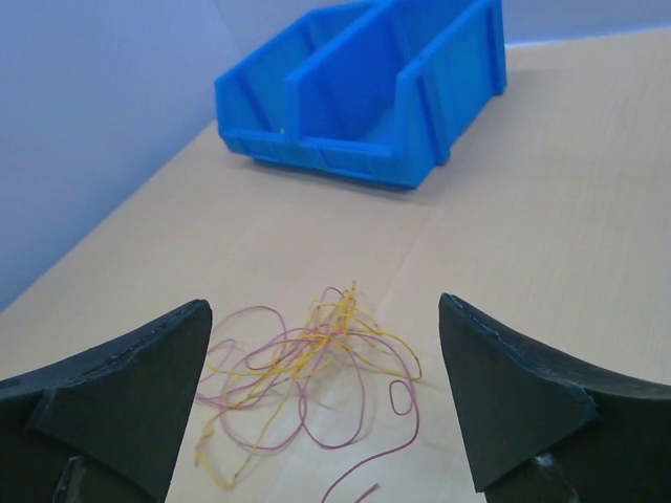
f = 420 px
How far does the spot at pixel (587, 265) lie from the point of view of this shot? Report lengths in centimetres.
Somewhere near 29.2 centimetres.

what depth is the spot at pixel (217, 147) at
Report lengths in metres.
I'd say 0.679 metres.

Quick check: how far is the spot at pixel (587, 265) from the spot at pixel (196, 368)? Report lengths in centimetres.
Estimated: 27.6 centimetres.

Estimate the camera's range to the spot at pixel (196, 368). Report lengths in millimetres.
134 millimetres from the camera.

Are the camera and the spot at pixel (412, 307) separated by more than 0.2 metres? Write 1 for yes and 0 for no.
1

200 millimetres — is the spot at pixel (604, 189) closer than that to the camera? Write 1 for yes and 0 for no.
0

